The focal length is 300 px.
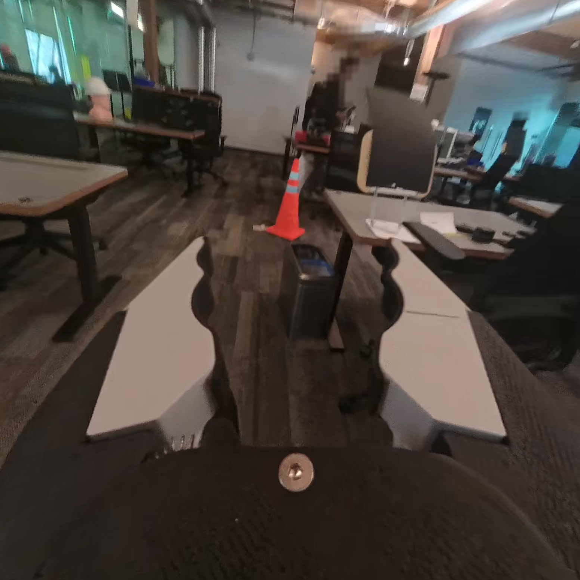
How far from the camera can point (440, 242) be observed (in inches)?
33.75

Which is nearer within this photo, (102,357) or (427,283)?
(102,357)

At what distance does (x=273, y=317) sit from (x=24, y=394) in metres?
1.086

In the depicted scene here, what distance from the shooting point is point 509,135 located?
3.869 metres

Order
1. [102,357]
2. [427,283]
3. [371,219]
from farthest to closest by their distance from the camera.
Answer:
[371,219] → [427,283] → [102,357]

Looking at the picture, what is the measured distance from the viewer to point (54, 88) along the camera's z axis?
167.4 centimetres

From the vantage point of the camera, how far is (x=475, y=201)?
9.793 feet

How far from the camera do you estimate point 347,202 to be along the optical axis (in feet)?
5.180

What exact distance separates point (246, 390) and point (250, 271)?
104.1 cm

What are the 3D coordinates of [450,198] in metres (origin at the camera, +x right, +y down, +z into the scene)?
(1.756, -1.016, 3.141)

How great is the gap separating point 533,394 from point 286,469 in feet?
0.182

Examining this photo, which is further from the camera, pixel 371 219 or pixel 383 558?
pixel 371 219

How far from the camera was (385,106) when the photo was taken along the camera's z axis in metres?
1.145

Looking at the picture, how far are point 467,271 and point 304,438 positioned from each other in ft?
3.065

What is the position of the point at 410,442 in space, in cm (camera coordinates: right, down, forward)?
(2.8, 3.4, 7.1)

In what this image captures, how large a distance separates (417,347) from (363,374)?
150.2cm

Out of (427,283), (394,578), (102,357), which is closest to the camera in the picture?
(394,578)

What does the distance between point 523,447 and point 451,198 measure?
3686 millimetres

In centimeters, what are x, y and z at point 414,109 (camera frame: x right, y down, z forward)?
(52.7, -76.5, 118.7)

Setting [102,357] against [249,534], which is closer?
[249,534]

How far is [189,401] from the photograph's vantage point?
70 mm

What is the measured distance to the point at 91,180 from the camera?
132.8 cm

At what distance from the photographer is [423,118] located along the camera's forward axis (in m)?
1.187
